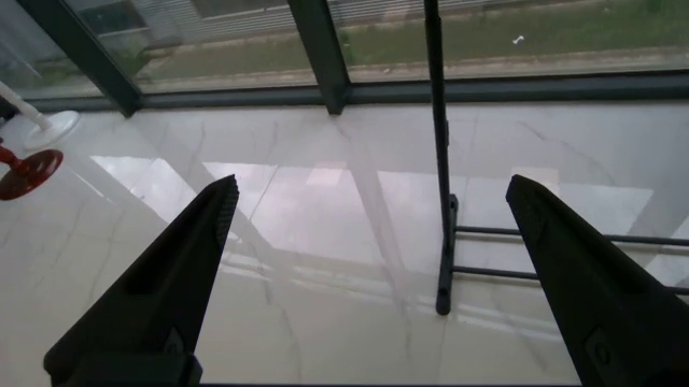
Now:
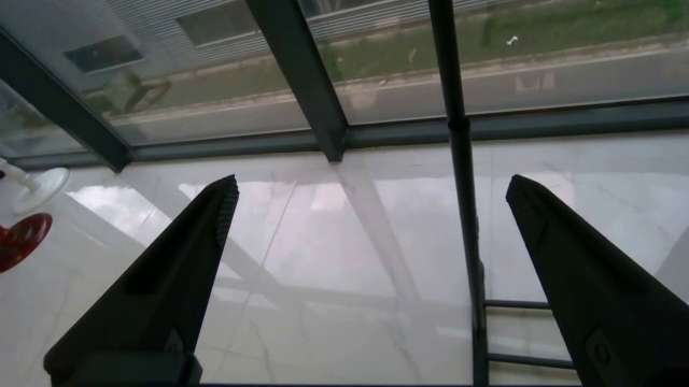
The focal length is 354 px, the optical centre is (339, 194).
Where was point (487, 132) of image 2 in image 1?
[473, 95]
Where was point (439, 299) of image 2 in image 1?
[417, 228]
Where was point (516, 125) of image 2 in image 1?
[499, 90]
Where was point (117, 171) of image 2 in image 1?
[128, 116]
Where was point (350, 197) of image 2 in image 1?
[345, 148]
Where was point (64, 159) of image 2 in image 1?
[77, 103]
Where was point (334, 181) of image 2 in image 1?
[332, 132]
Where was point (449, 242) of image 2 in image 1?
[430, 184]
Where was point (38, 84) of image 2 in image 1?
[61, 22]
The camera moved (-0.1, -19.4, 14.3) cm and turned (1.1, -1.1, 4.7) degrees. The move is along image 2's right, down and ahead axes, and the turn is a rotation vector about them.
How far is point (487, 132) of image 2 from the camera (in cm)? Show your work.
Match in image 1: (473, 95)
Lens distortion: small
With the camera's turn undone = (473, 95) rotated by (-1.1, 1.1, -4.7) degrees = (472, 91)
Parallax in y = 91 - 132 = -41 px
Pixels from centre = 91 - 194 = -103 px
Depth = (focal length * move down - pixels from centre * move ahead) / parallax = (354 * (-19.4) - (-103) * 14.3) / (-41) = (-6867.6 - (-1472.9)) / (-41) = -5394.7 / (-41) = 131.6 cm
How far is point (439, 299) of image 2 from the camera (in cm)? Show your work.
Match in image 1: (417, 228)
Lens distortion: small
With the camera's turn undone = (417, 228) rotated by (-1.1, 1.1, -4.7) degrees = (427, 228)
Parallax in y = 228 - 299 = -71 px
Pixels from centre = 228 - 194 = 34 px
Depth = (focal length * move down - pixels from centre * move ahead) / parallax = (354 * (-19.4) - 34 * 14.3) / (-71) = (-6867.6 - 486.2) / (-71) = -7353.8 / (-71) = 103.6 cm
